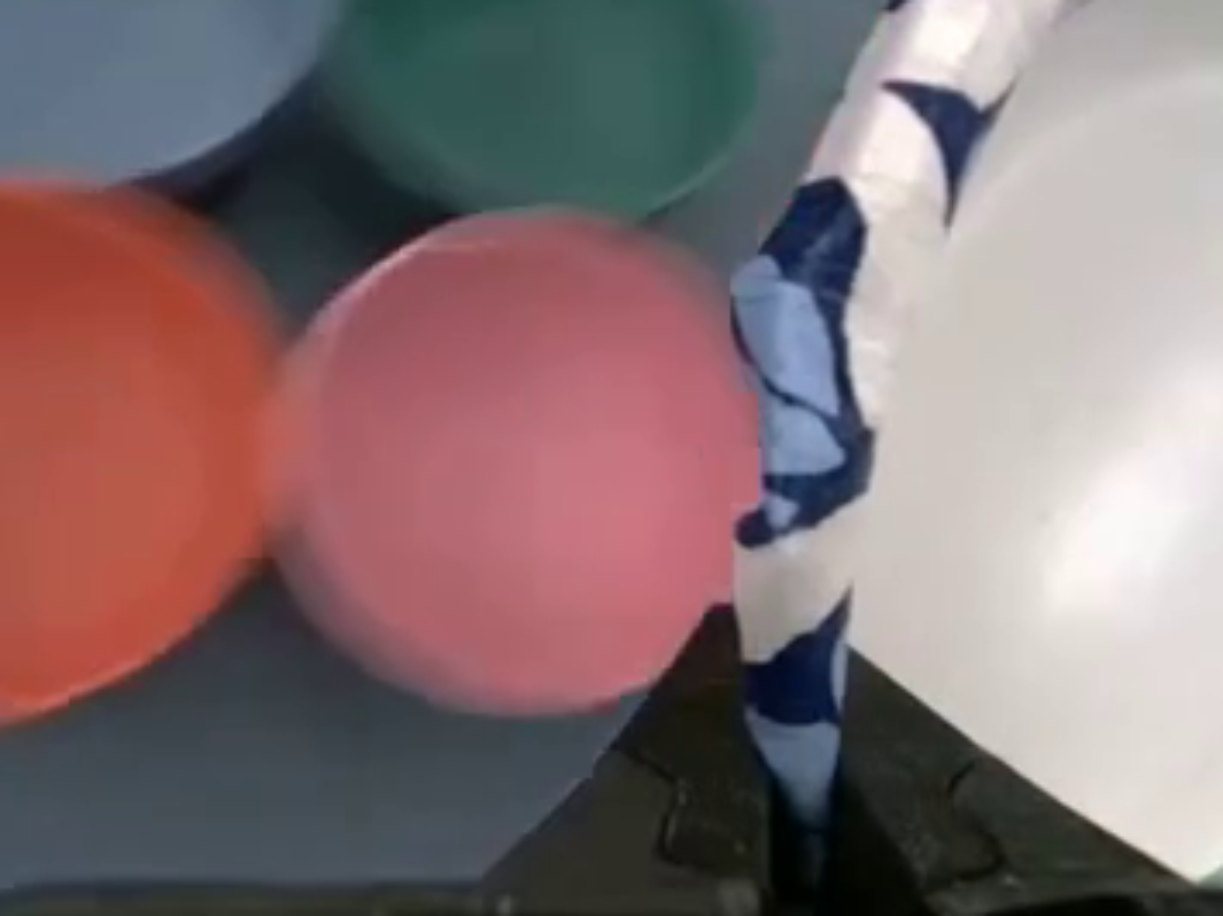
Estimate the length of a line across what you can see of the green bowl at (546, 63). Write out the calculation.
True size ≈ 15.2 cm
Edge pixels: (344, 26), (757, 44)
Size in pixels = √((757 − 344)² + (44 − 26)²) = 413 px
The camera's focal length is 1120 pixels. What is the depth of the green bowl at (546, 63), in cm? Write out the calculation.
Distance from the camera = focal length × true size / size in pixels = 1120 × 15.2 / 413 = 41.2 cm
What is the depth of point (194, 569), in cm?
32.3
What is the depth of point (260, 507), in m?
0.32
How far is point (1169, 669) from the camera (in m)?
0.17
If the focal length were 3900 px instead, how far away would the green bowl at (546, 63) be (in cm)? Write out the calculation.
Distance from the camera = focal length × true size / size in pixels = 3900 × 15.2 / 413 = 143.5 cm
